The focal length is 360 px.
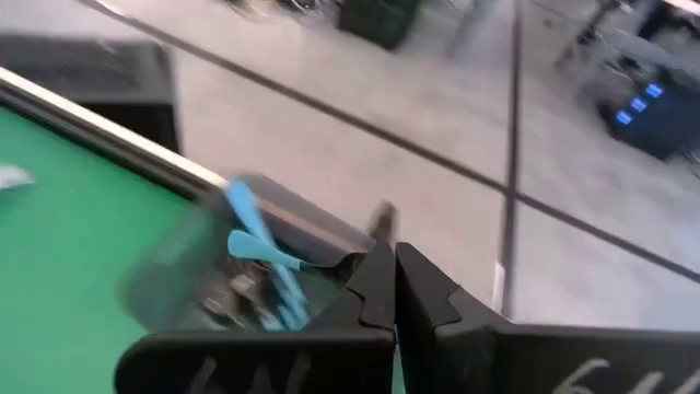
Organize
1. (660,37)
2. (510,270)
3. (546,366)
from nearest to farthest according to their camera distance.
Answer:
(546,366) → (510,270) → (660,37)

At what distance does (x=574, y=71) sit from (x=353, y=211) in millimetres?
2775

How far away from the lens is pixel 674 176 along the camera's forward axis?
260.8 cm

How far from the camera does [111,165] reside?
36.5 centimetres

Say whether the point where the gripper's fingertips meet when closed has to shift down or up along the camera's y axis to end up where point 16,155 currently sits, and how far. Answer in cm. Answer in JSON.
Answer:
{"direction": "up", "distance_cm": 6.0}

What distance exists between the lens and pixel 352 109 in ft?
6.791

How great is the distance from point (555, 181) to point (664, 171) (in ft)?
3.890

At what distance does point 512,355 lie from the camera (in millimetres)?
37

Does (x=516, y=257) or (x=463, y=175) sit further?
(x=463, y=175)

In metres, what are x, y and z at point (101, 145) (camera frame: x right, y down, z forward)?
(-0.255, -0.054, 0.359)

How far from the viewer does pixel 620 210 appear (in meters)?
2.147

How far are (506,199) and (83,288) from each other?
76.93 inches

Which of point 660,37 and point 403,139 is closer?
point 403,139

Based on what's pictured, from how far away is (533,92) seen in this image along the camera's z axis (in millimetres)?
2888

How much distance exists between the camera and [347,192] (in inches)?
64.76

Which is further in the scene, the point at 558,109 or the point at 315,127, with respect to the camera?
the point at 558,109

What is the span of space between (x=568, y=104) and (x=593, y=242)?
4.976 ft

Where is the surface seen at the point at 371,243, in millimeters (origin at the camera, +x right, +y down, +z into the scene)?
(18, 39, 305)

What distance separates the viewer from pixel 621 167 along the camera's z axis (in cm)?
248.7

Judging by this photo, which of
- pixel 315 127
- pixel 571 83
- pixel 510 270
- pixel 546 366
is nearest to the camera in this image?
pixel 546 366

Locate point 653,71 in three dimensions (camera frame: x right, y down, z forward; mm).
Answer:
(2243, -937, 2606)

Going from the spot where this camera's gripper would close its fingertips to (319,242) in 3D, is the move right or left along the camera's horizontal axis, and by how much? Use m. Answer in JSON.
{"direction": "left", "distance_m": 0.037}

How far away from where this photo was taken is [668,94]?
7.882 ft

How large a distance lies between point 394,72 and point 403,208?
1.219 m

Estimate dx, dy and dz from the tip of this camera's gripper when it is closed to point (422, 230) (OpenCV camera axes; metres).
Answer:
(0.318, 0.128, 1.517)

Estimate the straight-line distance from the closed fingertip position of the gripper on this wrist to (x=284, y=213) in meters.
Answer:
0.201

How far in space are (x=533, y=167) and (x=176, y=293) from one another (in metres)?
2.313
